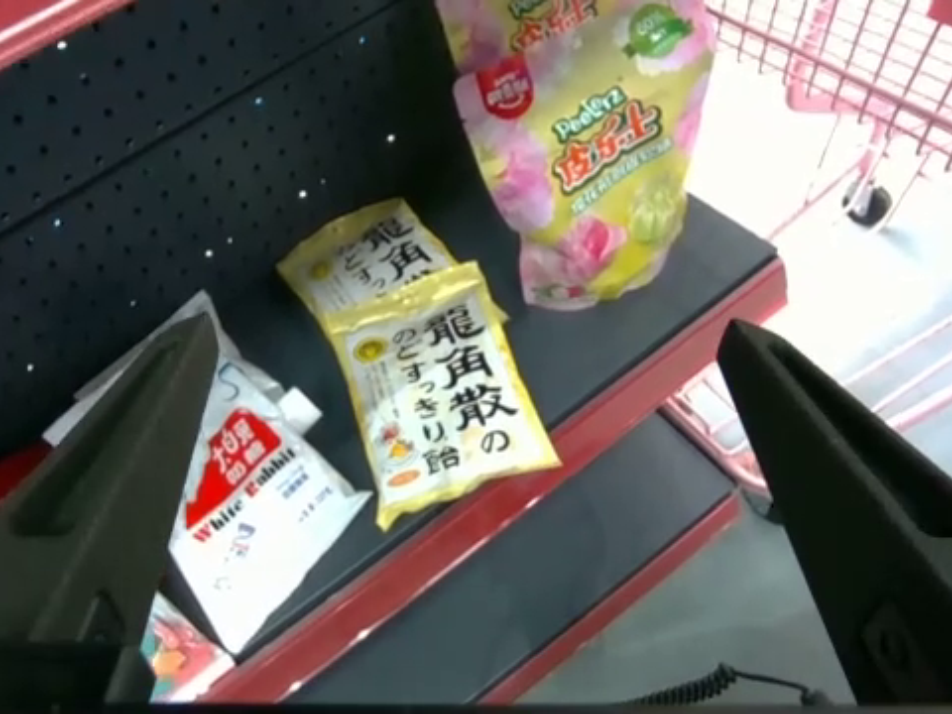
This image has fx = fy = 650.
In this image, is the yellow candy pouch @ <445, 407> narrower than 30 centimeters? True or false? Answer: true
Tell me the distance from the viewpoint to the yellow candy pouch @ <445, 407>. No need to be exact. Answer: It's 47 centimeters away.
